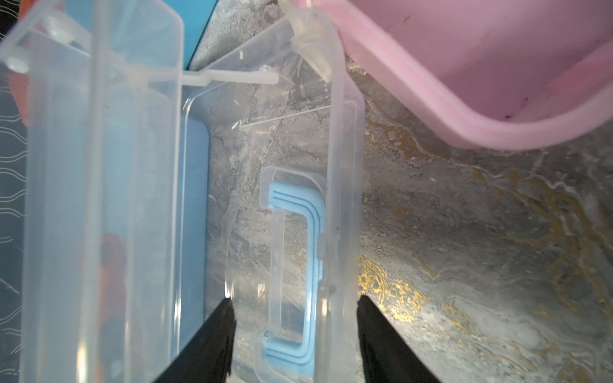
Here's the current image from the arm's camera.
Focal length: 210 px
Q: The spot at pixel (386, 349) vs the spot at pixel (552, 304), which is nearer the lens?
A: The spot at pixel (386, 349)
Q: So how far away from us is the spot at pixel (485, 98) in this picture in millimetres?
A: 126 millimeters
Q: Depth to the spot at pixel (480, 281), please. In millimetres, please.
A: 127 millimeters
